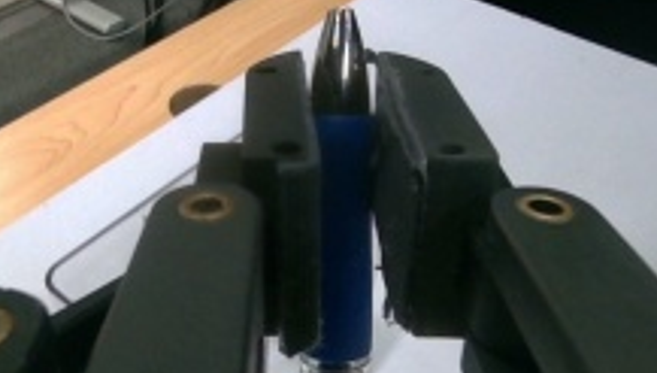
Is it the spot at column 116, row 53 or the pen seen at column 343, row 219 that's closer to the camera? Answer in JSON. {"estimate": "pen seen at column 343, row 219"}
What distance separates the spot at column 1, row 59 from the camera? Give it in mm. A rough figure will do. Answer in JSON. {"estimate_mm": 1614}
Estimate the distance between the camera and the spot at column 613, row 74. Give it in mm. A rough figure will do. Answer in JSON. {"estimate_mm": 513}
